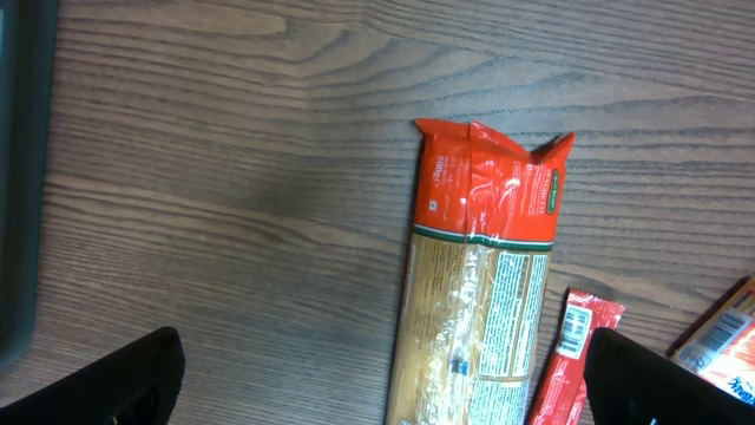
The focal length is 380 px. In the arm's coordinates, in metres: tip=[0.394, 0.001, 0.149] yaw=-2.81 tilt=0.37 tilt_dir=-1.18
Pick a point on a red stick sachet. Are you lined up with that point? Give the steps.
Red stick sachet: at (593, 313)
Where the gripper would land: (384, 244)
Offset right in the picture ≈ 0.135 m
Offset up in the picture ≈ -0.042 m
Picture right, in the arm's axes = (cos(yaw), sin(yaw)) = (cos(-2.81), sin(-2.81)) = (-0.946, -0.326)
Picture up, in the arm's axes = (-sin(yaw), cos(yaw)) = (0.326, -0.946)
Move = offset right · picture right + offset up · picture up = 0.135 · (-0.946, -0.326) + (-0.042) · (0.326, -0.946) = (-0.141, -0.004) m
Target = tip + move = (0.394, 0.001) + (-0.141, -0.004) = (0.253, -0.003) m
Length of the move = √((-0.141)² + (-0.004)²) = 0.141 m
Lined up (within 0.02 m)? 0.141 ≥ 0.02, so no
